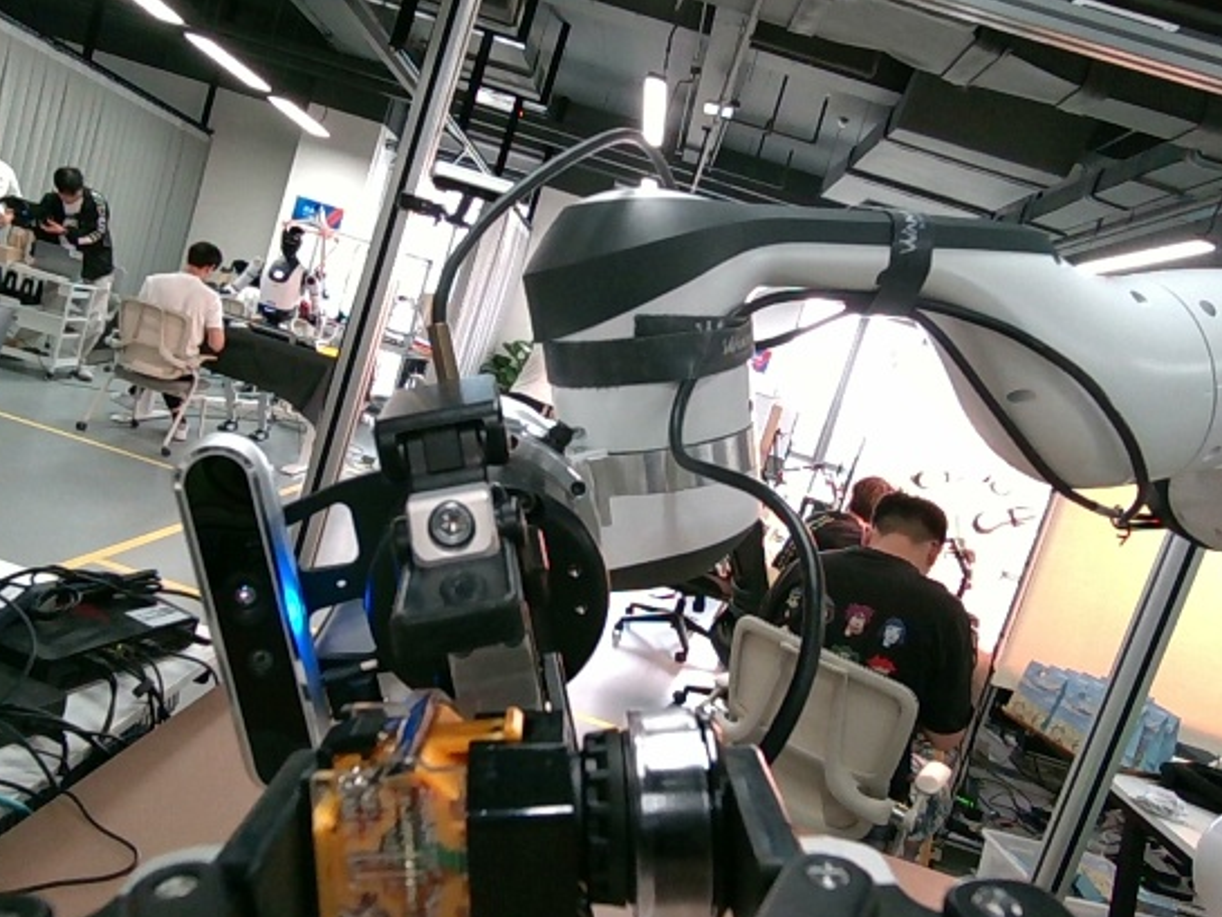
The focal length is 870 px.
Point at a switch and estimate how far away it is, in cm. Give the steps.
Position in the image: (393, 862)
Opposite edges: (310, 797), (465, 842)
Size in pixels = sqrt((465 - 310)^2 + (842 - 797)^2) = 161 px
Actual size ≈ 2.5 cm
Distance = focal length * actual size / size in pixels = 870 * 2.5 / 161 = 13.5 cm
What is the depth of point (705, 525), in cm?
40.7
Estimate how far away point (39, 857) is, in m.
0.762
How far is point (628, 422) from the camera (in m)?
0.404
